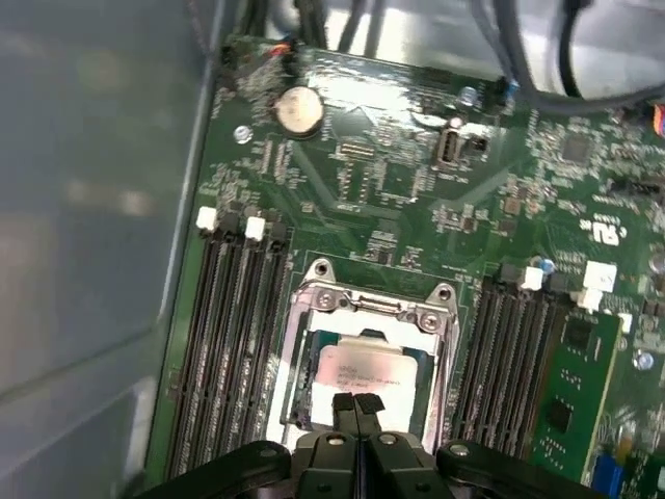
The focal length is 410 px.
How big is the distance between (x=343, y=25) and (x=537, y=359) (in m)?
0.178

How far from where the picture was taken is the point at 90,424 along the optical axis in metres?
0.143

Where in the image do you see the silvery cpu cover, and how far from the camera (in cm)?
[365, 309], 17.9 cm

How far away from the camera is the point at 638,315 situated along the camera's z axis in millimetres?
182

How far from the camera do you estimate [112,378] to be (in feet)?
0.492

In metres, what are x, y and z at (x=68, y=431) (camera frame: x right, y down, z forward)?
(-0.083, 0.056, 0.129)

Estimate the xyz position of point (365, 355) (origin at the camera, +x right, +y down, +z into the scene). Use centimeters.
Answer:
(1.5, 4.3, 17.8)

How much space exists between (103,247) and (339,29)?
0.147 metres

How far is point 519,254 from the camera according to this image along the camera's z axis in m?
0.182

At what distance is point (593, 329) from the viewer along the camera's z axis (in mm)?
158

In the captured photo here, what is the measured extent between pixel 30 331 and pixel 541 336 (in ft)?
0.611

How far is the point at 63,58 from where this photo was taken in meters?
0.096

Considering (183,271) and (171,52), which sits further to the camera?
(183,271)

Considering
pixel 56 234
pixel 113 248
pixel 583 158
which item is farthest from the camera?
pixel 583 158

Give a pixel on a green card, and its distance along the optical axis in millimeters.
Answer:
[566,400], 164 millimeters

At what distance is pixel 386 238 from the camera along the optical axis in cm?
18.4

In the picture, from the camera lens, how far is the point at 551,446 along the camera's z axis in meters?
0.167

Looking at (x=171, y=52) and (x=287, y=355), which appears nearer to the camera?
(x=171, y=52)

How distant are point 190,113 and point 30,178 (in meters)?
0.089
